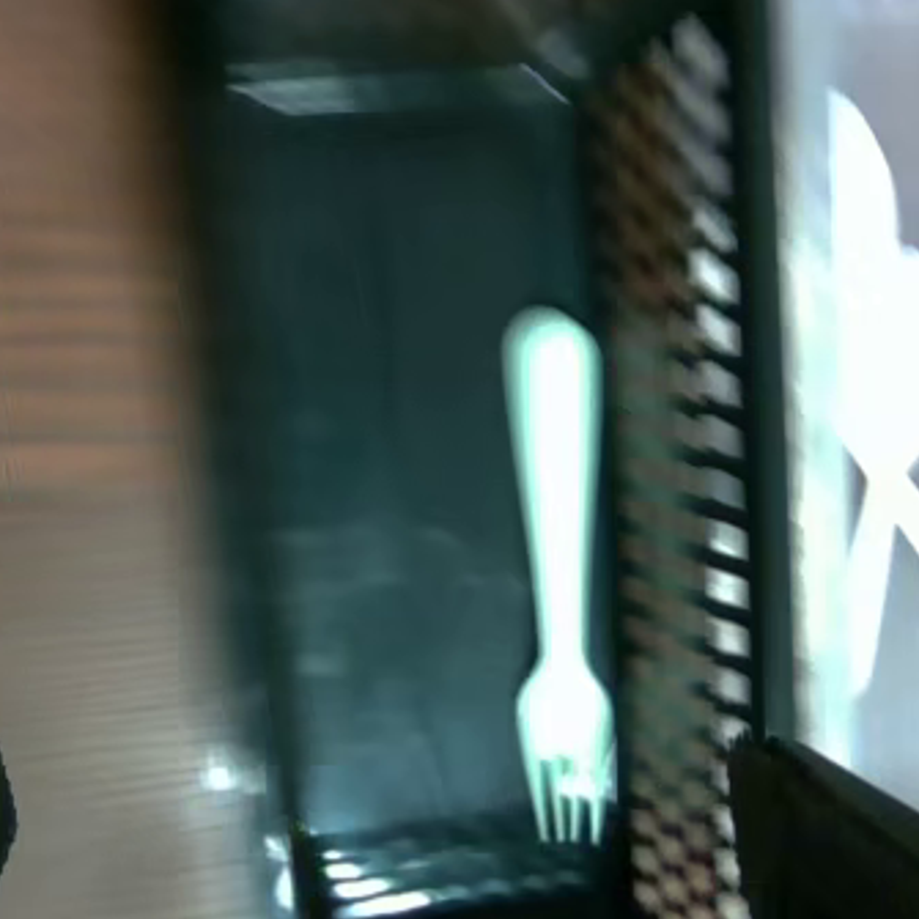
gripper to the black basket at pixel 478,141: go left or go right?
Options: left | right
right
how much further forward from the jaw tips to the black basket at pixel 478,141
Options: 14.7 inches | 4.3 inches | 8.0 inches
8.0 inches
